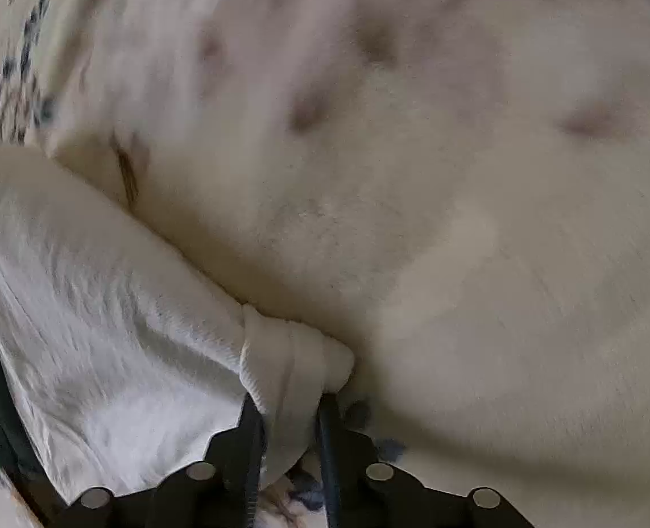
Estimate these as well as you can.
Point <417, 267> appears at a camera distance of 10.0 cm.
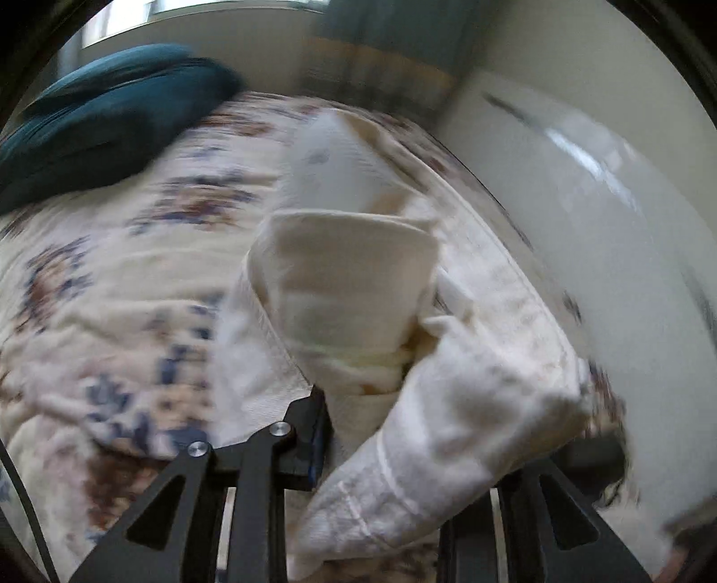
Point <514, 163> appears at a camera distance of 77.8 cm.
